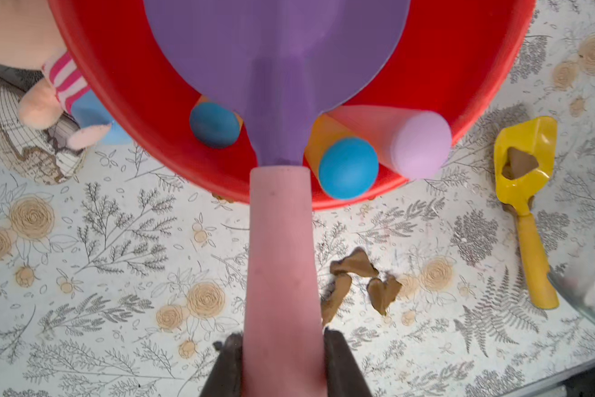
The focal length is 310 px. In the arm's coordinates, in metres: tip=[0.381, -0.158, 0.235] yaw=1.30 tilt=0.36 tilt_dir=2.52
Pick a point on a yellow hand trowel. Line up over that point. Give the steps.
Yellow hand trowel: at (524, 154)
Where the gripper would land: (280, 344)
Gap right in the image ~ 0.296 m
Gap up in the image ~ 0.037 m
Image right, in the arm's axes = (cos(yaw), sin(yaw)) = (cos(1.30), sin(1.30)) = (0.267, 0.964)
Image up, in the arm's axes = (-sin(yaw), cos(yaw)) = (-0.964, 0.267)
Move = gap right * image right + gap up * image up = 0.296 * (0.267, 0.964) + 0.037 * (-0.964, 0.267) = (0.043, 0.295) m
New position = tip + move = (0.381, -0.158) + (0.043, 0.295) = (0.424, 0.137) m
Distance to move = sqrt(0.043**2 + 0.295**2) = 0.298 m
Lined up already (within 0.02 m)? 0.298 >= 0.02, so no
